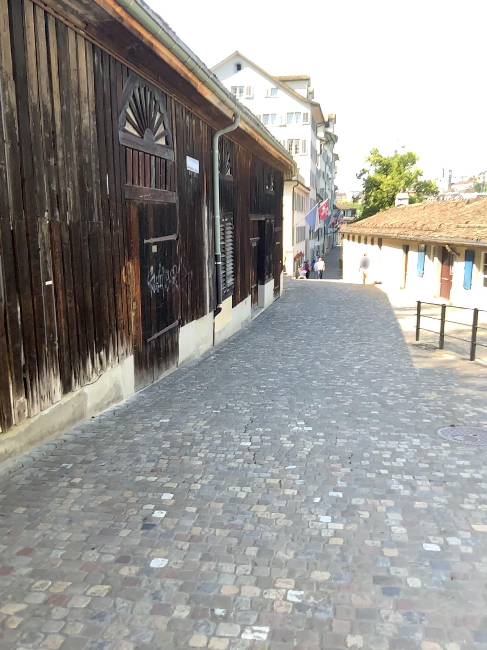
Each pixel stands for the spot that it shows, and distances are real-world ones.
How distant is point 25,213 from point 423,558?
400 cm

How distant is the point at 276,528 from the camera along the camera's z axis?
11.1 ft

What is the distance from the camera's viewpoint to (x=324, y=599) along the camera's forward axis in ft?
8.50

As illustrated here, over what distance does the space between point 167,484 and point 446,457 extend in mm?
2432

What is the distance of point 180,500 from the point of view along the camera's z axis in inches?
149

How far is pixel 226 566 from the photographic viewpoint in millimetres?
2906

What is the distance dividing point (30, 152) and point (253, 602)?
4018 millimetres

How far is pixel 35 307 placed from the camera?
15.8 ft

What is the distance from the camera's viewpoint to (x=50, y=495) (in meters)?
3.86

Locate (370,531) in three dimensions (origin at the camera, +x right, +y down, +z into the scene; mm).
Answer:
(772, 1273, 3314)

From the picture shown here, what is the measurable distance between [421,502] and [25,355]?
3.41 m

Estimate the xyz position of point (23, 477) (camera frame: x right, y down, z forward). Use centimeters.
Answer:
(-172, 120, 419)

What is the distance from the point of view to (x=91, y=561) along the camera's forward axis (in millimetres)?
2945

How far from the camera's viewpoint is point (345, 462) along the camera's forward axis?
4.57 meters

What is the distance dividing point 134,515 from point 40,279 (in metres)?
2.40

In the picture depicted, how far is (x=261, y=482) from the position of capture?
4.14 m

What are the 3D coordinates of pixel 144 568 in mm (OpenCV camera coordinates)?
(-532, 1306, 2873)
